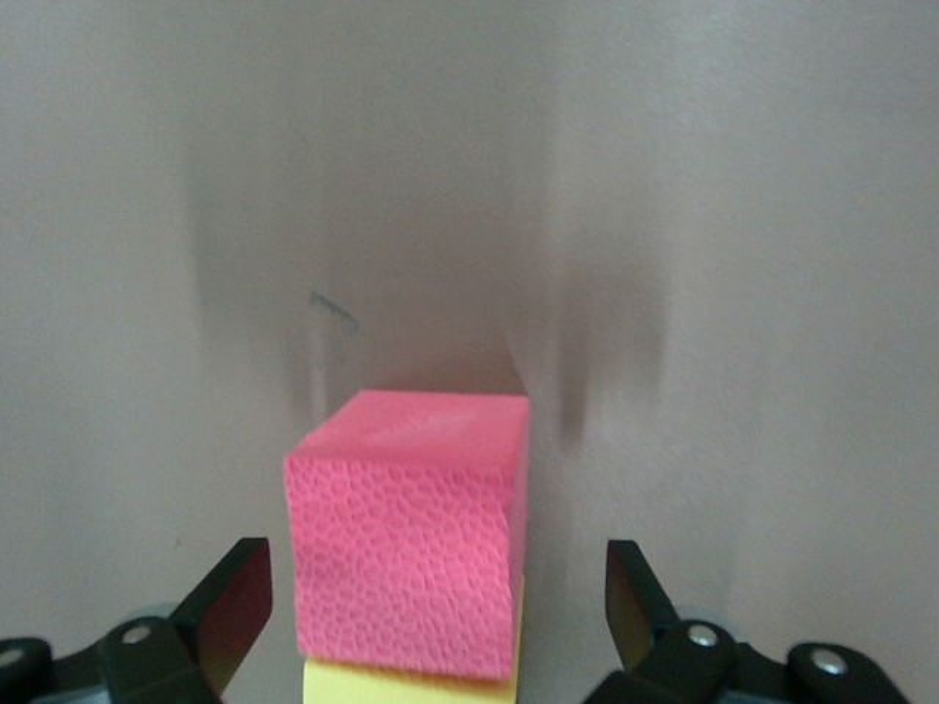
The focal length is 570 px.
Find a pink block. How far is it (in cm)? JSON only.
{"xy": [408, 487], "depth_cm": 14.0}
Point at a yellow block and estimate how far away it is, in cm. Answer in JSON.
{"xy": [330, 682], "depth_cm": 15.5}
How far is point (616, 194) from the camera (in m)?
0.176
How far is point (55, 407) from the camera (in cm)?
22.2
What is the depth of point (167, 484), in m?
0.223
